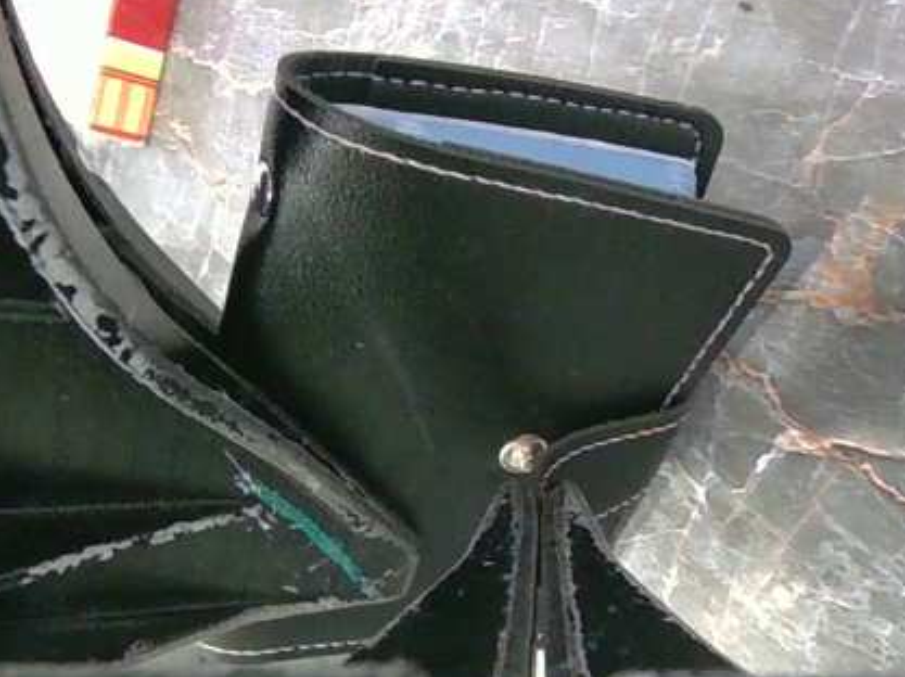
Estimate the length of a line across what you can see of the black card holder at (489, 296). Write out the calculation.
Actual size: about 7.1 cm
Edges: (233, 278), (699, 382)
Size in the image = sqrt((699 - 233)^2 + (382 - 278)^2) = 477 px
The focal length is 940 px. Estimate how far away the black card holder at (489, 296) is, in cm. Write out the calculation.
Distance = focal length * actual size / size in the image = 940 * 7.1 / 477 = 14.0 cm
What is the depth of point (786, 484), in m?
0.164
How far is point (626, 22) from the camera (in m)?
0.190
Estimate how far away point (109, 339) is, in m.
0.105
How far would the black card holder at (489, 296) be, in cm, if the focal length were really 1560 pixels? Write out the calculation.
Distance = focal length * actual size / size in the image = 1560 * 7.1 / 477 = 23.2 cm
